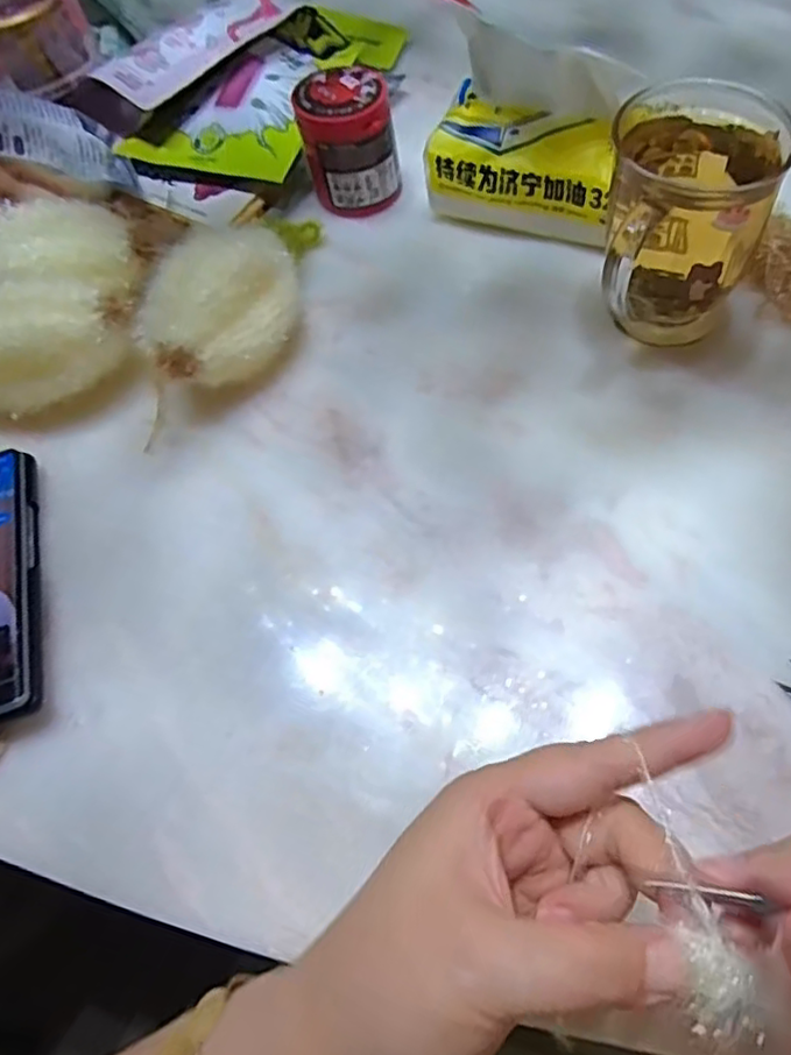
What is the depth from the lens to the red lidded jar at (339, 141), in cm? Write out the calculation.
Edges: (334, 67), (364, 217)
Actual span across the view ≈ 10.8 cm
Span in pixels = √((364 − 334)² + (217 − 67)²) = 153 px
Focal length ≈ 700 px
Depth = focal length × actual span ÷ span in pixels = 700 × 10.8 ÷ 153 = 49.4 cm
